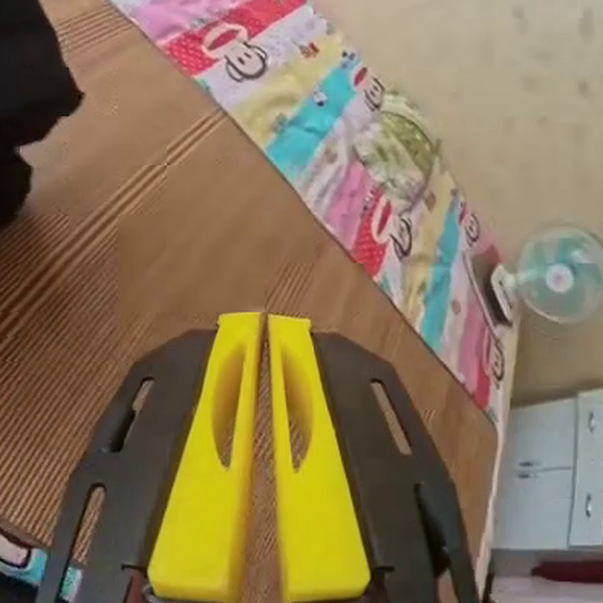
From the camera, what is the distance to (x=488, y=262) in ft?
5.870

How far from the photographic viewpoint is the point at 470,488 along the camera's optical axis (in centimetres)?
124.2

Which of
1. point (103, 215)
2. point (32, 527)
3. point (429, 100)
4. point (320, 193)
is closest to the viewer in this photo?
point (32, 527)

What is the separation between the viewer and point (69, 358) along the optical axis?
576 millimetres

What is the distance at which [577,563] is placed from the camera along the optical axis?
1871 millimetres

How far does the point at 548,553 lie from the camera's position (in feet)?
6.089

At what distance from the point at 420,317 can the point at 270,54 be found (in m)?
0.884

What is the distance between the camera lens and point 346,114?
1.299 meters

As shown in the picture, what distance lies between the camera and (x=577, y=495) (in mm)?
1909

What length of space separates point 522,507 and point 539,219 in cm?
156.7

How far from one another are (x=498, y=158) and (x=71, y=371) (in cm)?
165.7

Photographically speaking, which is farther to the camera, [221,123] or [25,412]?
[221,123]

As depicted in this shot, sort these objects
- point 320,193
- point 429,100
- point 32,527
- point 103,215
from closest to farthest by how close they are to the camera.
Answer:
point 32,527, point 103,215, point 320,193, point 429,100

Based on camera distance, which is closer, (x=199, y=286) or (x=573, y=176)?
(x=199, y=286)

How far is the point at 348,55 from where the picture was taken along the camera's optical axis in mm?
1408

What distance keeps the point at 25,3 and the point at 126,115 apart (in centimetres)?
41.5

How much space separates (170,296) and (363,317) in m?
0.530

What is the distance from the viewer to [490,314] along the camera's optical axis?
1.656 metres

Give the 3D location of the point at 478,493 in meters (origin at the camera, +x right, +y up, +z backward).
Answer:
(0.590, -0.621, -1.272)

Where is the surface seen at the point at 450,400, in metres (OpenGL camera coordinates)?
(0.470, -0.303, -1.287)

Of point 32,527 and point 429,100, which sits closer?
point 32,527

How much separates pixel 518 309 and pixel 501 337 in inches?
9.16

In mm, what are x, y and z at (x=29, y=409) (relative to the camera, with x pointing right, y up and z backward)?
(-378, -148, -517)
